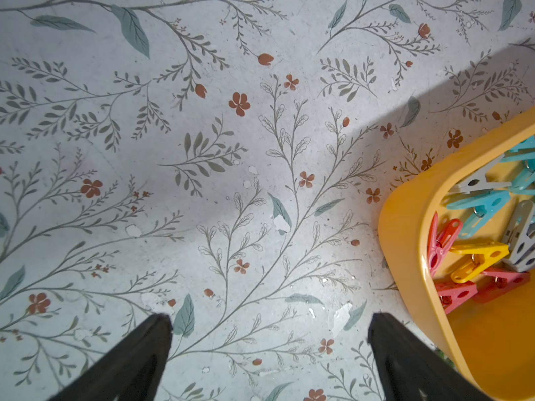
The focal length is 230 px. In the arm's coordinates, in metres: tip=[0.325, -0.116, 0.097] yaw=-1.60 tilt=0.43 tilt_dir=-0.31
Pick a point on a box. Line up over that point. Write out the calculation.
Box: at (408, 223)
Where the gripper would land: (266, 256)
Error right in the image ≈ 0.090 m
Error up in the image ≈ 0.032 m
Image right, in the arm's axes = (cos(yaw), sin(yaw)) = (cos(-1.60), sin(-1.60)) = (-0.029, -1.000)
Image up, in the arm's axes = (-sin(yaw), cos(yaw)) = (1.000, -0.029)
Move = error right × image right + error up × image up = 0.090 × (-0.029, -1.000) + 0.032 × (1.000, -0.029) = (0.029, -0.091) m
Target = tip + move = (0.325, -0.116) + (0.029, -0.091) = (0.354, -0.207) m
Length of the move = √(0.029² + (-0.091)²) = 0.096 m
Lined up already (within 0.02 m)? 0.096 ≥ 0.02, so no
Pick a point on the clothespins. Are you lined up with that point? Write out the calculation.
Clothespins: at (523, 217)
Where the gripper would land: (266, 256)
Error right in the image ≈ 0.225 m
Error up in the image ≈ 0.029 m
Image right, in the arm's axes = (cos(yaw), sin(yaw)) = (cos(-1.60), sin(-1.60)) = (-0.029, -1.000)
Image up, in the arm's axes = (-sin(yaw), cos(yaw)) = (1.000, -0.029)
Move = error right × image right + error up × image up = 0.225 × (-0.029, -1.000) + 0.029 × (1.000, -0.029) = (0.022, -0.226) m
Target = tip + move = (0.325, -0.116) + (0.022, -0.226) = (0.347, -0.342) m
Length of the move = √(0.022² + (-0.226)²) = 0.227 m
Lined up (within 0.02 m)? 0.227 ≥ 0.02, so no
